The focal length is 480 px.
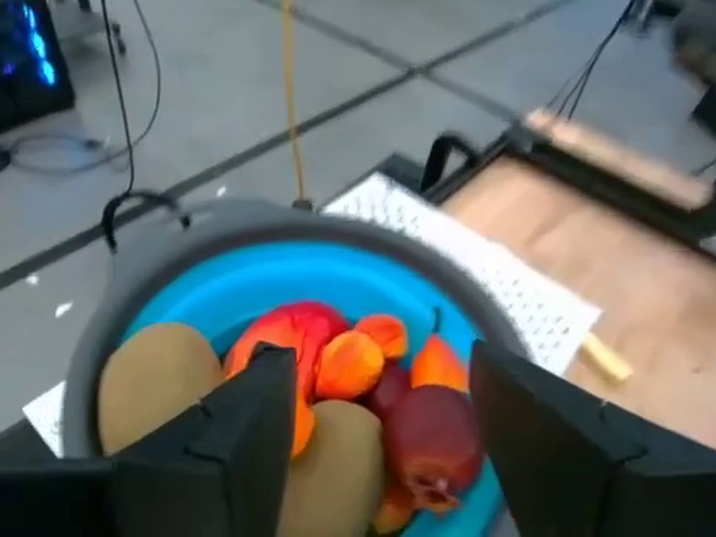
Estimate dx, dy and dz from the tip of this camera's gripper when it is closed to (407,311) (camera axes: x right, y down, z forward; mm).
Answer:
(23, 4, 169)

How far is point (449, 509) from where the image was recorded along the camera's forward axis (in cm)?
19.1

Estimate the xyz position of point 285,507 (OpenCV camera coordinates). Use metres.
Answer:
(-0.029, 0.095, 0.189)

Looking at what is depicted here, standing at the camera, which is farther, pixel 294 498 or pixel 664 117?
pixel 664 117

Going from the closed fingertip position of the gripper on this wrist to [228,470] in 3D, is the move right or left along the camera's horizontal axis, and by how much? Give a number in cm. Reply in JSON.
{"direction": "left", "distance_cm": 2.1}

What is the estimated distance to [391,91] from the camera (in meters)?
2.68

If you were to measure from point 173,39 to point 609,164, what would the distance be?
9.207 feet

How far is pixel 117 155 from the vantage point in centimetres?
203.0

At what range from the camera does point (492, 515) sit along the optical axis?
0.621ft

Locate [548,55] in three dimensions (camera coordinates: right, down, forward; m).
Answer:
(1.244, -1.394, 3.220)

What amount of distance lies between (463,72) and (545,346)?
2.92 m

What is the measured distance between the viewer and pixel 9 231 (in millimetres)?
1674

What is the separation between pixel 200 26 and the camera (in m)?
2.96

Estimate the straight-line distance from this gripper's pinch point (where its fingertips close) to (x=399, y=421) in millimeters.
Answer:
106

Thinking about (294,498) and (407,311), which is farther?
(407,311)

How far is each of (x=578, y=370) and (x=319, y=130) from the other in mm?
2042

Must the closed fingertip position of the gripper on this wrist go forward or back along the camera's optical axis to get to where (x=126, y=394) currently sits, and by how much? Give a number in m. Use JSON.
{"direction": "forward", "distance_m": 0.073}

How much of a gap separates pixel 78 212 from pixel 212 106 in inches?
35.54

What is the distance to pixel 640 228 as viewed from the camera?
26.16 inches

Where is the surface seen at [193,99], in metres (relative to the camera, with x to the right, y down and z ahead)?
(-0.834, -0.854, 2.402)

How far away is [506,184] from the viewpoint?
2.285 feet

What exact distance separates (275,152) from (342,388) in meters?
2.07

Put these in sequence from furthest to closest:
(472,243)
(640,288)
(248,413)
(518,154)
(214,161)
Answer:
(214,161) > (518,154) > (640,288) > (472,243) > (248,413)

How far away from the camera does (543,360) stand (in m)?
0.33

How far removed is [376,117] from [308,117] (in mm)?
352

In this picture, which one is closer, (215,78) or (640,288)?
(640,288)

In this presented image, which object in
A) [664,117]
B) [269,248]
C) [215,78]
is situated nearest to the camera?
[269,248]
